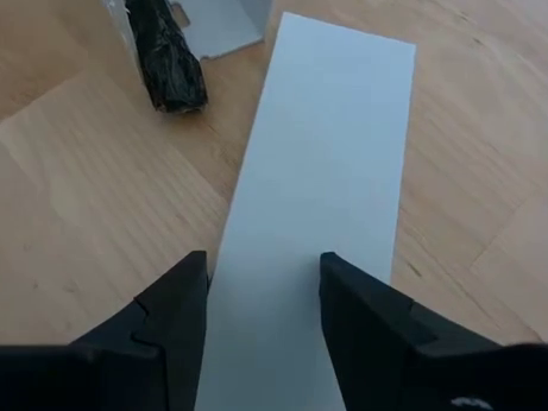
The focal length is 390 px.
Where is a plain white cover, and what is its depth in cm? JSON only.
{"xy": [315, 203], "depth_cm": 11.8}
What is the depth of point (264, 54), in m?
0.137
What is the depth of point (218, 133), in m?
0.127
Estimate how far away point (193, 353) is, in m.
0.083
